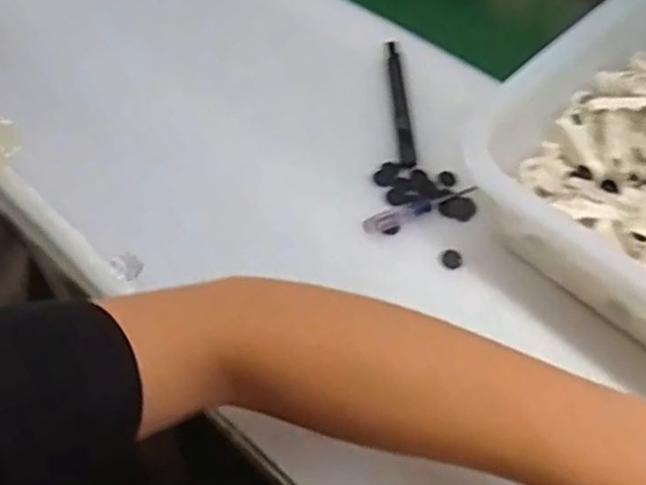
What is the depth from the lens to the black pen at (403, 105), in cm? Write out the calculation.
Edges: (392, 41), (409, 169)
Actual span across the view ≈ 10.2 cm
Apparent span = √((409 - 392)² + (169 - 41)²) = 129 px
Focal length ≈ 700 px
Depth = focal length × actual span / apparent span = 700 × 10.2 / 129 = 55.3 cm
